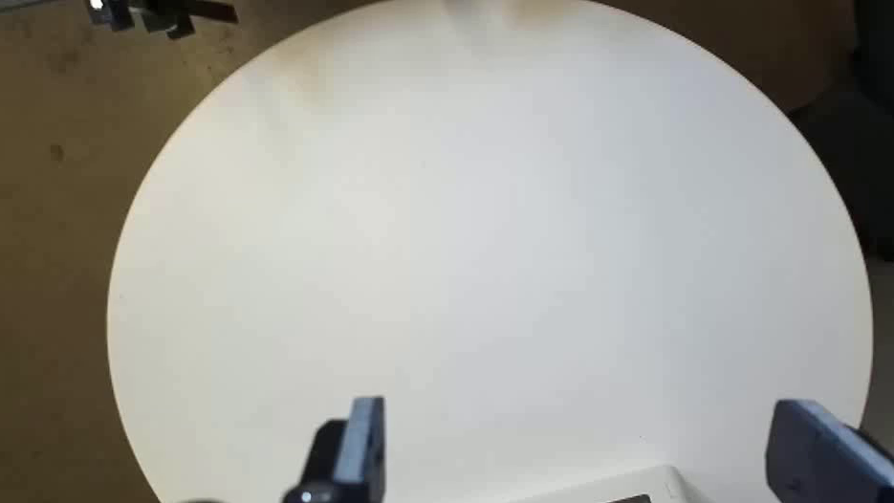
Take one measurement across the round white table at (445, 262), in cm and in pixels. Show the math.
Physical span ≈ 85.1 cm
Opposite edges: (126, 219), (871, 321)
Span in the image = √((871 − 126)² + (321 − 219)²) = 752 px
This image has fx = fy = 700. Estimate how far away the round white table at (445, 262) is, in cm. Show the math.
Distance = focal length × physical span / span in the image = 700 × 85.1 / 752 = 79.2 cm
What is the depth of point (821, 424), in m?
0.143
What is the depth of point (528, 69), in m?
0.702
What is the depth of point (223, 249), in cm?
80.3
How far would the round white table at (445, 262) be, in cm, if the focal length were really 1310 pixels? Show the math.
Distance = focal length × physical span / span in the image = 1310 × 85.1 / 752 = 148.2 cm
